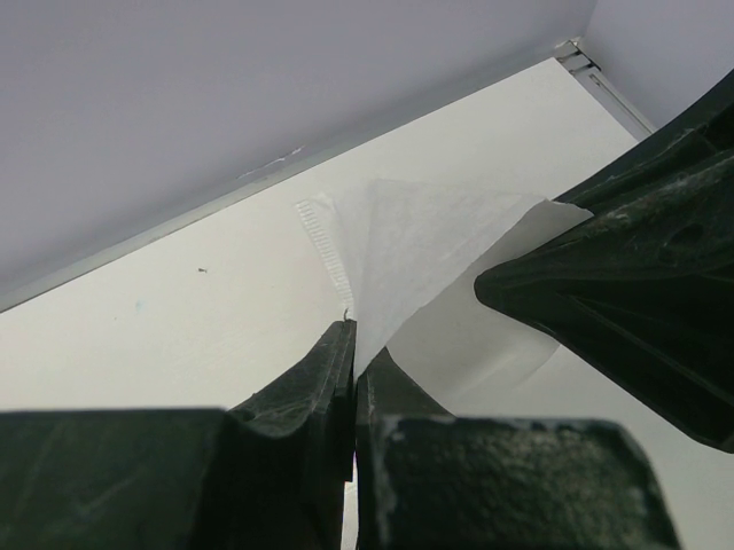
Question: From where the camera stands, is the spot at pixel 702,88 or the spot at pixel 562,320 closer? Reply in plain English.
Answer: It's the spot at pixel 562,320.

Question: Say which is nearer to the lens: the spot at pixel 590,38 or the spot at pixel 323,104. Reply in plain English.
Answer: The spot at pixel 323,104 is nearer.

Question: Estimate depth: the spot at pixel 337,25. Reply in plain English.
Answer: I'd estimate 481 mm.

Question: At what distance from the camera does the spot at pixel 496,52 appear? Reply in plain English.
Answer: 627 mm from the camera.

Question: The spot at pixel 676,325: more than 200 mm from the lens or not? Yes or no?
Answer: No

Question: What distance separates the spot at pixel 702,88 from the spot at pixel 337,25? Reply in plain English.
Answer: 453 mm

